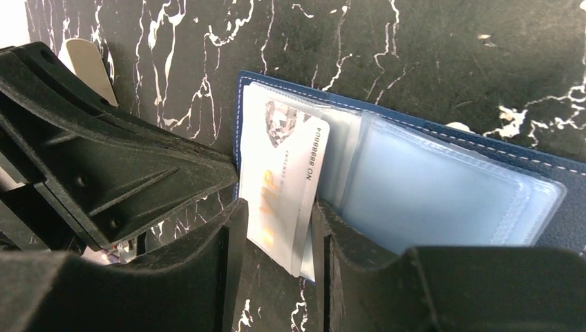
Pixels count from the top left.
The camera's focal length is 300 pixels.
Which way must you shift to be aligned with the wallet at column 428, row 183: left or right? right
